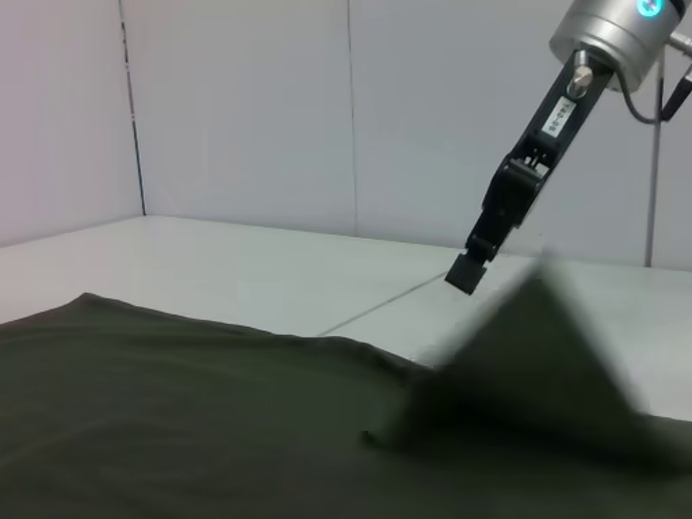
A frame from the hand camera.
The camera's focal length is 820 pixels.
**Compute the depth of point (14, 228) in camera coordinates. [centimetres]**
Roughly 110.9 centimetres.

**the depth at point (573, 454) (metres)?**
The camera is 0.494 metres from point (573, 454).

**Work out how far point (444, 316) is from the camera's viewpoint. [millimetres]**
That's 767 millimetres.

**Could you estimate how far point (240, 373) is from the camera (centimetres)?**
64.1 centimetres.

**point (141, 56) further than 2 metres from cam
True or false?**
False

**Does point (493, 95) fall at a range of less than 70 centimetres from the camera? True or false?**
False

